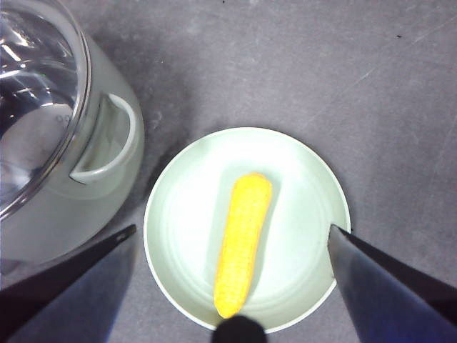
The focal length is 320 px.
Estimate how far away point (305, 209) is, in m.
0.335
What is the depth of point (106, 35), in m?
0.431
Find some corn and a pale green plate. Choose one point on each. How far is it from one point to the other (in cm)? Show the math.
Corn: at (251, 192), depth: about 30.9 cm
Pale green plate: at (189, 199), depth: about 34.9 cm
Difference across the image: about 6.6 cm
Depth difference = 34.9 - 30.9 = 4.0 cm
Total distance = sqrt(difference across the image^2 + depth difference^2) = sqrt(6.6^2 + 4.0^2) = 7.7 cm
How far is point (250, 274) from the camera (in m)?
0.294
